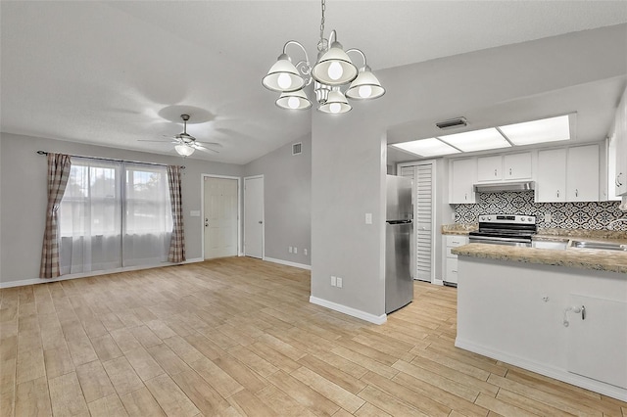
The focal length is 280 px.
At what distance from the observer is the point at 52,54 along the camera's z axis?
9.08 feet

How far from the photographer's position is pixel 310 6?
6.82ft

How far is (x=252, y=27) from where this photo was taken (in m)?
2.40

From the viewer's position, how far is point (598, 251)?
2320 mm

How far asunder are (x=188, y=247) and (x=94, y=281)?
186 centimetres

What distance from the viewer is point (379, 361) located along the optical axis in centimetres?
232

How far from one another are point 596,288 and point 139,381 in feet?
11.1

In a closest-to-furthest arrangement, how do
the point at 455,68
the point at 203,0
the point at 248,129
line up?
the point at 203,0, the point at 455,68, the point at 248,129

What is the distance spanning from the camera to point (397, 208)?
3.44 metres

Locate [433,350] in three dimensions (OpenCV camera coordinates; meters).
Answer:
(1.08, 1.29, 2.49)

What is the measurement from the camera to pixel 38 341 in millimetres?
2678

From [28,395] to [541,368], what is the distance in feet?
12.2

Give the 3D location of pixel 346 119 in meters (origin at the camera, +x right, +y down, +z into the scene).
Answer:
(0.40, -1.08, 3.35)

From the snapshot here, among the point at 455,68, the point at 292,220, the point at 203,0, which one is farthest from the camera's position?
the point at 292,220

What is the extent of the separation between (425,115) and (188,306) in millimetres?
3629

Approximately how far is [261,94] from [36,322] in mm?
3874

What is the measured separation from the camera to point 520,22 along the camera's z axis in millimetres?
1986

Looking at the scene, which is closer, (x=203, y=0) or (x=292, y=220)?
(x=203, y=0)

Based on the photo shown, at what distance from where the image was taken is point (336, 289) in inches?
137

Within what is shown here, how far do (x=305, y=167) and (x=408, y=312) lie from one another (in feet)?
11.6

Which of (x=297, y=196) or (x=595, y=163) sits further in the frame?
(x=297, y=196)

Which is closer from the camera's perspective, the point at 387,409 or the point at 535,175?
the point at 387,409

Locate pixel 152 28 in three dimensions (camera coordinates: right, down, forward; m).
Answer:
(-1.51, -1.68, 2.58)
